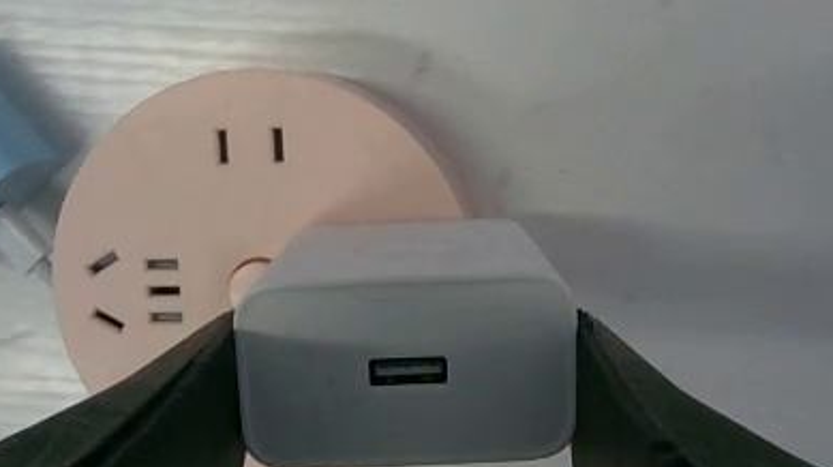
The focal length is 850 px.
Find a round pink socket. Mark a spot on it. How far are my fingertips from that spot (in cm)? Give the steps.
Where the fingertips would meet: pixel (409, 336), depth: about 14.9 cm
Round pink socket: pixel (230, 161), depth: about 18.8 cm
Ahead = object depth - fingertip depth = 18.8 - 14.9 = 3.9 cm
Right of the fingertips: about -4.1 cm
Down from the fingertips: about -3.4 cm
Straight-line distance = sqrt(ahead^2 + right^2 + down^2) = sqrt(3.9^2 + (-4.1)^2 + (-3.4)^2) = 6.6 cm
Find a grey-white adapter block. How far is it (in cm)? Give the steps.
Position in the image: (395, 343)
Edge pixels: (235, 351), (575, 337)
Size in pixels = sqrt((575 - 235)^2 + (351 - 337)^2) = 340 px
Physical size: about 5.2 cm
Distance from the camera = focal length * physical size / size in pixels = 850 * 5.2 / 340 = 13.0 cm
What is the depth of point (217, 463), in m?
0.122
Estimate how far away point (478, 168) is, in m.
0.213
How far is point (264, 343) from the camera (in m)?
0.128
